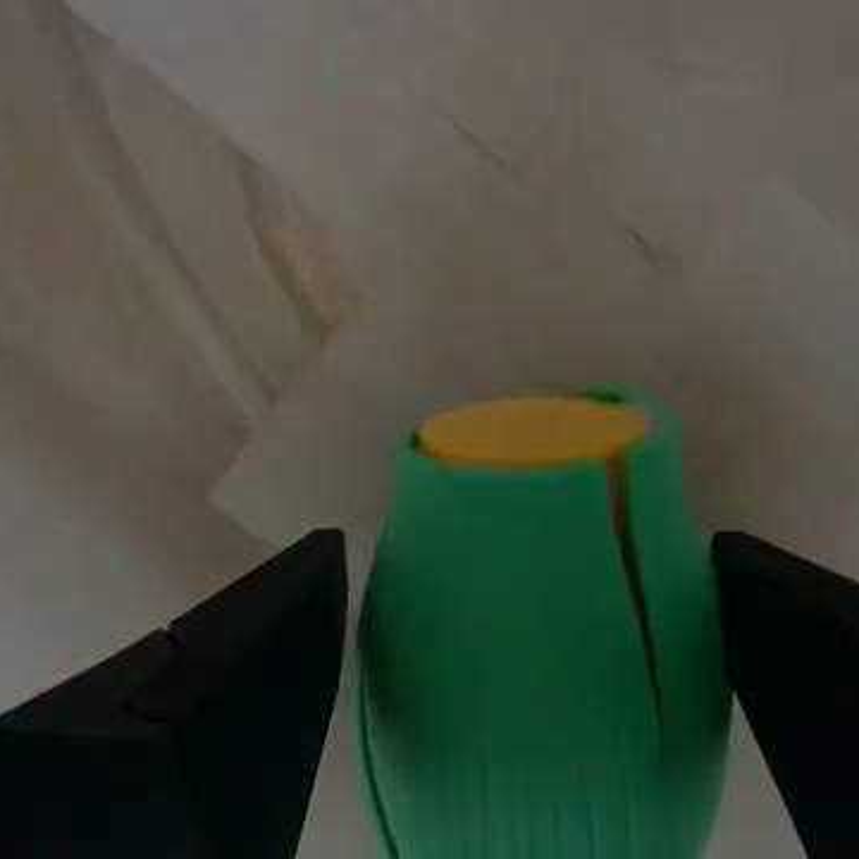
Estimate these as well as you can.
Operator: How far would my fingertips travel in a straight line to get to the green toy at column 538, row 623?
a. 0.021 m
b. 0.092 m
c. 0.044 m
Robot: a
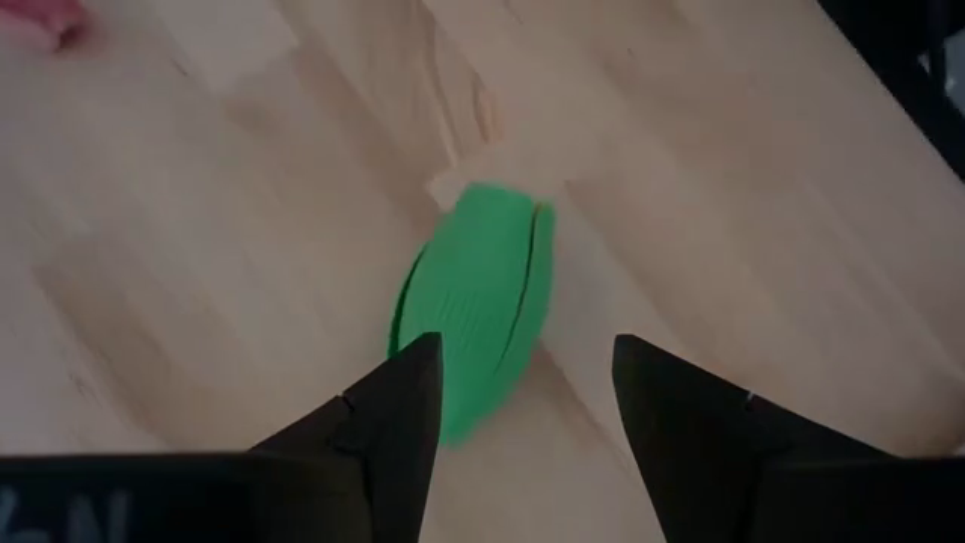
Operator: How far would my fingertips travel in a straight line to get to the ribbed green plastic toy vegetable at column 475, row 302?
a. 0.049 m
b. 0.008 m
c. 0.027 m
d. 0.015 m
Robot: a
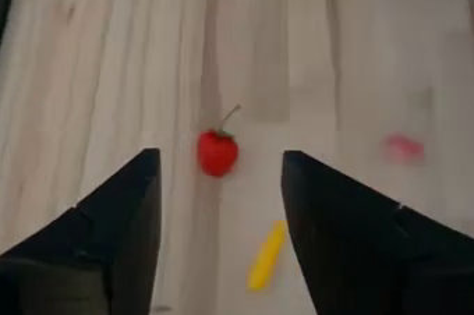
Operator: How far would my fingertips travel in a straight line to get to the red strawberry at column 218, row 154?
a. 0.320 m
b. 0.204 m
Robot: a
